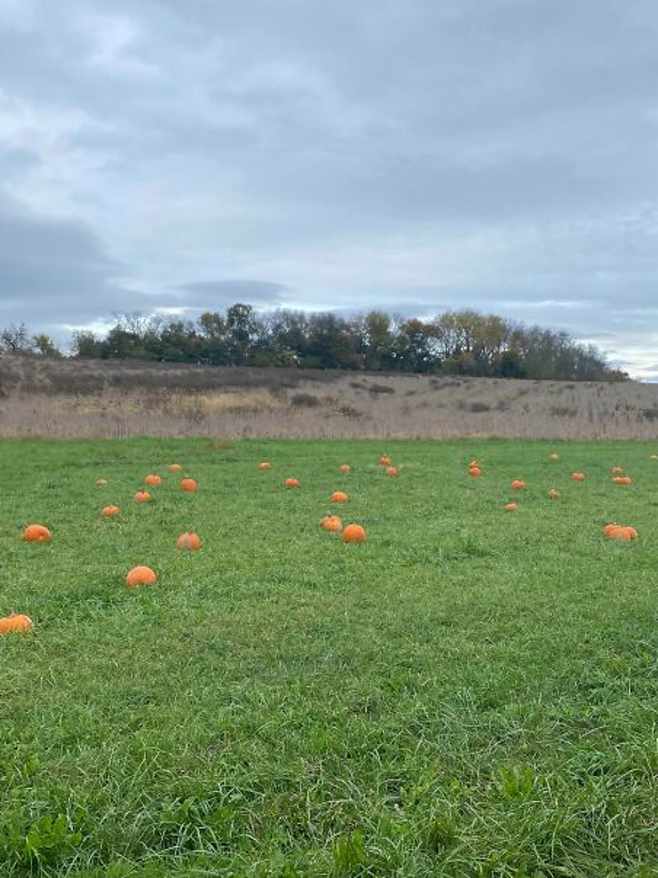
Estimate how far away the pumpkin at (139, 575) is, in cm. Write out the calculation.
Edges: (125, 576), (157, 576)
True size ≈ 27.2 cm
Apparent size = 157 − 125 = 32 px
Focal length ≈ 720 px
Depth = focal length × true size ÷ apparent size = 720 × 27.2 ÷ 32 = 612.0 cm
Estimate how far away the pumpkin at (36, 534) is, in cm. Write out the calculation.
Edges: (22, 533), (51, 533)
True size ≈ 32.7 cm
Apparent size = 51 − 22 = 29 px
Depth = focal length × true size ÷ apparent size = 720 × 32.7 ÷ 29 = 811.9 cm
